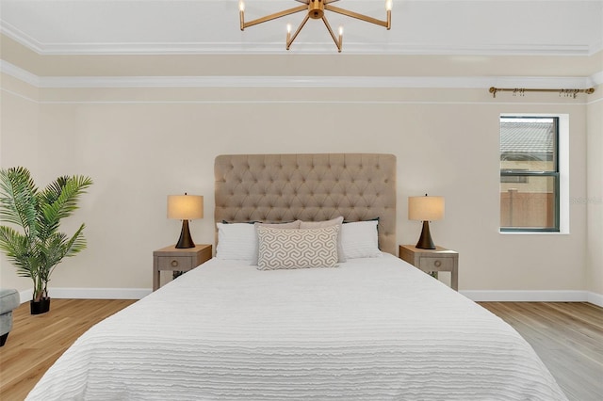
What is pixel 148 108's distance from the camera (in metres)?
3.72

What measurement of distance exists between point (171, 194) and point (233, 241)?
1195mm

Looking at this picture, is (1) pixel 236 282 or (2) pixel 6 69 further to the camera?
(2) pixel 6 69

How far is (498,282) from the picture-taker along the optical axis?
3.67 metres

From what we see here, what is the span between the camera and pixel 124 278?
371 cm

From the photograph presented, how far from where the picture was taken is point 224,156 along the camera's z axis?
3.61 metres

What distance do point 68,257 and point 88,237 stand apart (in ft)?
1.02

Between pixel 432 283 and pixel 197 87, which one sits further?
pixel 197 87

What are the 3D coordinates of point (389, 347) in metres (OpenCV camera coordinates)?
(0.35, 0.59, 1.30)

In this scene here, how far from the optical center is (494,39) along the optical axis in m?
2.89

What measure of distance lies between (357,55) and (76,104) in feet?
10.6

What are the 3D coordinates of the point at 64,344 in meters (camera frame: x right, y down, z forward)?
(-1.88, 1.14, 2.57)

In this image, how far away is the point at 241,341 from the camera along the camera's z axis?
1.31 metres

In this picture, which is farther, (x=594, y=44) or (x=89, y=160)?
(x=89, y=160)

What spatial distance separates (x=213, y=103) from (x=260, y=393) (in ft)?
10.5

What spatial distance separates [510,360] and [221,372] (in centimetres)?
116

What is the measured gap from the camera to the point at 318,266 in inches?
102

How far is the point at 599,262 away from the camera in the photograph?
354 cm

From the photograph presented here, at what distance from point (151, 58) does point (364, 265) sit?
111 inches

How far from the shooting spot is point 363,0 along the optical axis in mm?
2451

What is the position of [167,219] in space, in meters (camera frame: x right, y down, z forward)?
(-1.54, 0.22, 3.72)

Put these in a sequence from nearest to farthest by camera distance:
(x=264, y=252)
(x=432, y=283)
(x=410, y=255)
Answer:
(x=432, y=283) → (x=264, y=252) → (x=410, y=255)

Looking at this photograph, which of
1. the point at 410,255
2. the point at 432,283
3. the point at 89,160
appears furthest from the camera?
the point at 89,160
